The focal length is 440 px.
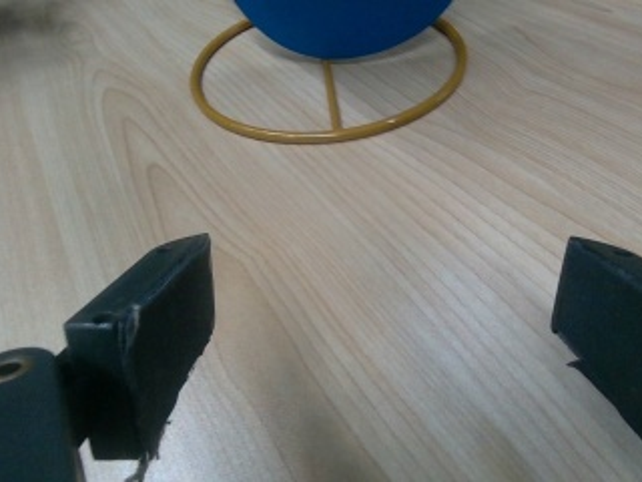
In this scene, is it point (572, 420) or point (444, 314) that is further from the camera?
point (444, 314)

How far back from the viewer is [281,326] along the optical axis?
14.5 centimetres

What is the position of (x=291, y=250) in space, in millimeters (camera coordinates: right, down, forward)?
(-11, 3, 166)

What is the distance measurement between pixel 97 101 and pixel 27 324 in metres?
0.15

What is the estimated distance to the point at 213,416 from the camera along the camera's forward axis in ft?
0.42

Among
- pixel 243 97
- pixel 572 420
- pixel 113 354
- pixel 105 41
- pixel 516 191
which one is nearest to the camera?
pixel 113 354

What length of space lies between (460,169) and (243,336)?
0.371ft

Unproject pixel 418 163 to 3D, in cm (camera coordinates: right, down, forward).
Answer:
(4.3, -3.4, 19.1)

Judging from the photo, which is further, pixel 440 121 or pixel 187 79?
pixel 187 79

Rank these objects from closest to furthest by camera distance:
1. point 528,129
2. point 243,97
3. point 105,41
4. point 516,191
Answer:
1. point 516,191
2. point 528,129
3. point 243,97
4. point 105,41

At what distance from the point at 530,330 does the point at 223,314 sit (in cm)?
10.1

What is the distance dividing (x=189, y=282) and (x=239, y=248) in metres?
0.09

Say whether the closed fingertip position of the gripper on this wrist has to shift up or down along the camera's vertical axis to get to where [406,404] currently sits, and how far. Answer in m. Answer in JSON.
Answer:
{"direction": "down", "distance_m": 0.041}

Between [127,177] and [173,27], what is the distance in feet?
0.54

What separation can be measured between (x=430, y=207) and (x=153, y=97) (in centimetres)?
17.4

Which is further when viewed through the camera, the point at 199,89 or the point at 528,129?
the point at 199,89

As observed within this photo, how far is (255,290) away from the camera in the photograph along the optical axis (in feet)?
0.51

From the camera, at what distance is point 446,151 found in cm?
19.4

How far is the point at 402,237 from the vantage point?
0.16m

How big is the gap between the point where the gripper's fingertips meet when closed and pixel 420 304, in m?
0.04

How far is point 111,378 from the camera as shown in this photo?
6.6 cm

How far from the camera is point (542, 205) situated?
167 millimetres

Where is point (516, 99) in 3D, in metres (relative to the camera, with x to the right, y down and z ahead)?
(0.098, -0.071, 0.213)

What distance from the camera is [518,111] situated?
20.7 cm

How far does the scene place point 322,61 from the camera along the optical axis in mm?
256

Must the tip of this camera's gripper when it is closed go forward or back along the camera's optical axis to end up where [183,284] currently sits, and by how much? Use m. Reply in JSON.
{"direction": "back", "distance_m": 0.029}

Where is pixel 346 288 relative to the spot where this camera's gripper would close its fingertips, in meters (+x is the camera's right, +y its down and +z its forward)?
(-0.005, 0.010, 0.040)
